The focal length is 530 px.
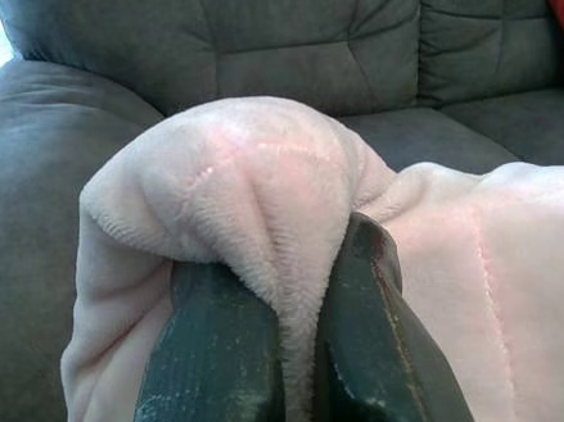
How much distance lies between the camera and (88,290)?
0.370 feet

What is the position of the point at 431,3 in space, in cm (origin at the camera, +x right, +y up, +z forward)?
(25.2, 35.5, 89.4)

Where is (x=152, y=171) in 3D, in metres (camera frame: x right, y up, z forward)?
(-0.019, 0.006, 0.074)

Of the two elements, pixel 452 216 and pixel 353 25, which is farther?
pixel 353 25

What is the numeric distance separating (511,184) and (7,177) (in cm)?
45.2

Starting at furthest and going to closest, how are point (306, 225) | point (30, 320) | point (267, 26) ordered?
point (267, 26) > point (30, 320) > point (306, 225)

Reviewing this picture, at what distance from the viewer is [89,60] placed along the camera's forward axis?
2.401 ft

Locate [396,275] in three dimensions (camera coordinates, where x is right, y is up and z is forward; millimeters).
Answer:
(17, -9, 77)

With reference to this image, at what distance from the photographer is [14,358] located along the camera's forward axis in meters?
0.322

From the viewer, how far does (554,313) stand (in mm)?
105

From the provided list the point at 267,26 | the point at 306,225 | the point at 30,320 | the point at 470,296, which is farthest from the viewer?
the point at 267,26

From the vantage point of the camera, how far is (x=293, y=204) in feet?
0.217

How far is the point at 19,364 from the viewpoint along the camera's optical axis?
0.322 metres

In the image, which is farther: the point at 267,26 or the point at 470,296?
the point at 267,26

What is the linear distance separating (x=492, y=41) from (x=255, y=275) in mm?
985

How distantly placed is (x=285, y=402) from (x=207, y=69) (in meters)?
0.764

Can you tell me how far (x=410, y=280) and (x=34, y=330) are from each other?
0.308 metres

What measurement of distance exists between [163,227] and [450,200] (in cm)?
7.3

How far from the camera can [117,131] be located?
0.610 m

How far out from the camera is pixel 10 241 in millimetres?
386

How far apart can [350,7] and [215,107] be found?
2.726ft

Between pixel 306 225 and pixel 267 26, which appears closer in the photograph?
pixel 306 225

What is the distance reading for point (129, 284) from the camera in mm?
106
